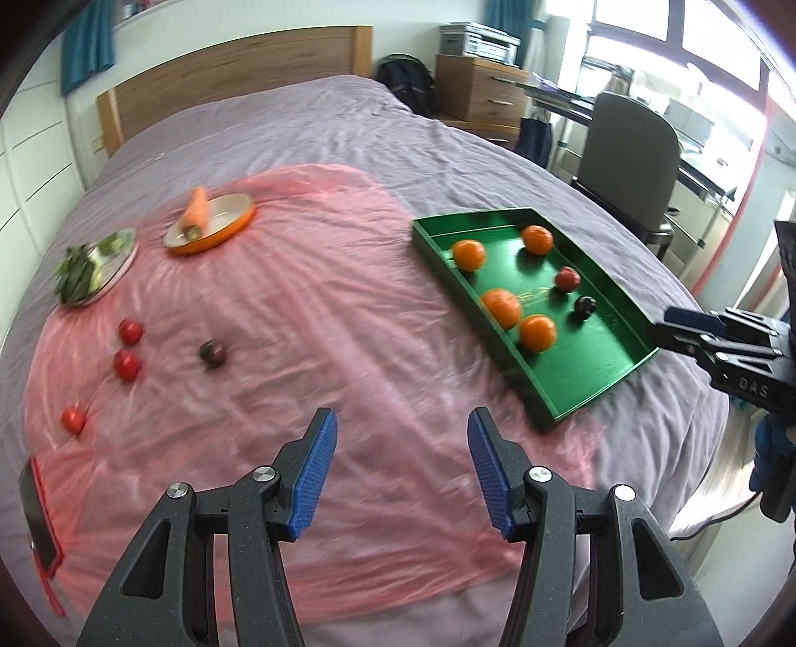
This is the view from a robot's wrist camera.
How wide must the gripper open to fit around the orange at (504, 306)?
A) 4 centimetres B) 2 centimetres
A

Give me the range from the camera to the orange at (504, 306).
A) 56 centimetres B) 28 centimetres
B

Could you estimate how far the pink plastic sheet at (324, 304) is from the camera?
A) 97 centimetres B) 54 centimetres C) 30 centimetres D) 17 centimetres
C

